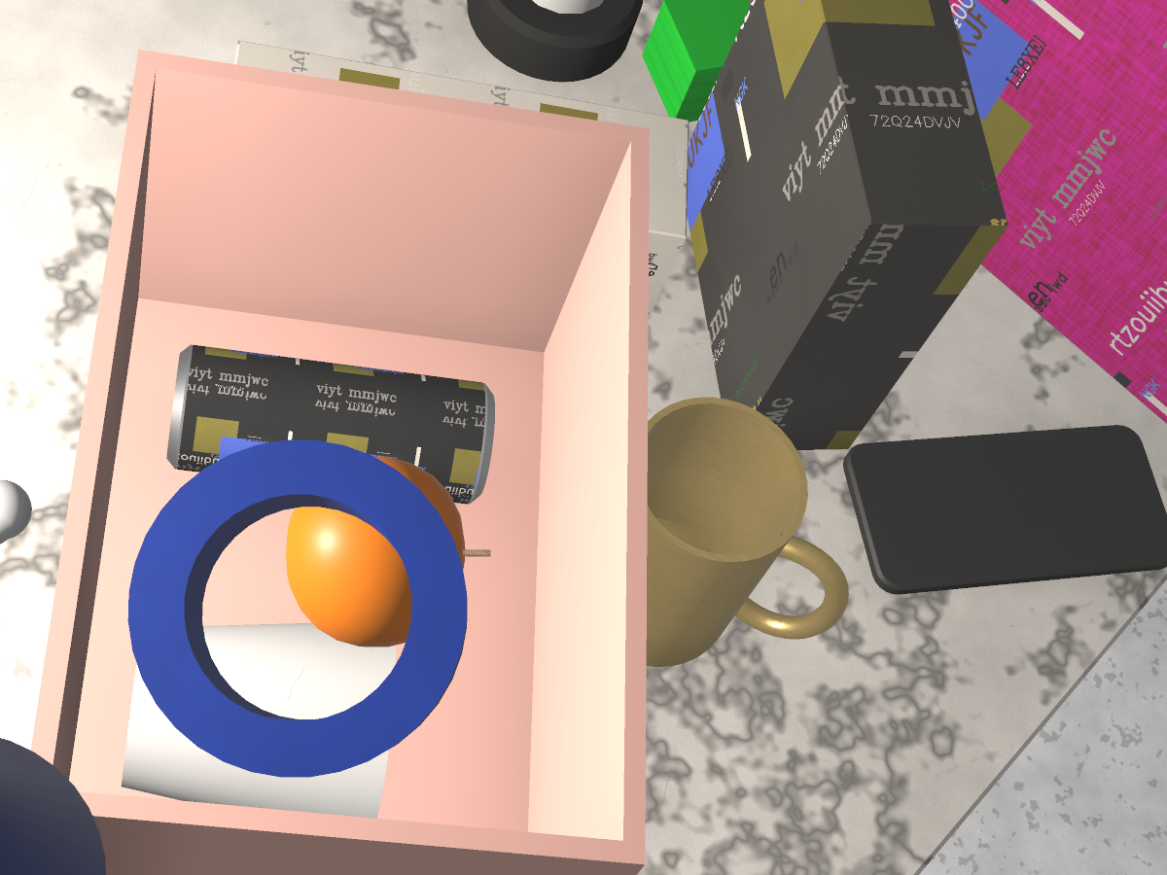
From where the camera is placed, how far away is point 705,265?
3.299 ft

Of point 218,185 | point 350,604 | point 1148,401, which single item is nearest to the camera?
point 350,604

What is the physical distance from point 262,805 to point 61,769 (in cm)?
8.3

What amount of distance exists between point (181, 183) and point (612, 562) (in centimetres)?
24.9

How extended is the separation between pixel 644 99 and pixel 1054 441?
0.871ft

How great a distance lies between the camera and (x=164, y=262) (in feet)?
2.998

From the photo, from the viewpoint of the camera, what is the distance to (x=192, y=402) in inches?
34.04

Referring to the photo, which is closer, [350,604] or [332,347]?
[350,604]

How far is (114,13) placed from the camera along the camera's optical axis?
1.014 metres

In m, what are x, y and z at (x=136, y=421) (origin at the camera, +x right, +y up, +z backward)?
(-0.193, 0.007, -0.911)

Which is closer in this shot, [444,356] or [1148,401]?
[444,356]

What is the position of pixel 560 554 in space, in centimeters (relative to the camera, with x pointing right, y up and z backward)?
(-0.9, -4.8, -86.9)

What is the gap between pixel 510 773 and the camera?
2.868 ft

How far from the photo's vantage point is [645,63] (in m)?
1.073

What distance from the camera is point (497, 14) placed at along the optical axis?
3.365 feet

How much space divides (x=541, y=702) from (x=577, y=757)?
0.088 meters

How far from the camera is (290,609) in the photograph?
887 millimetres
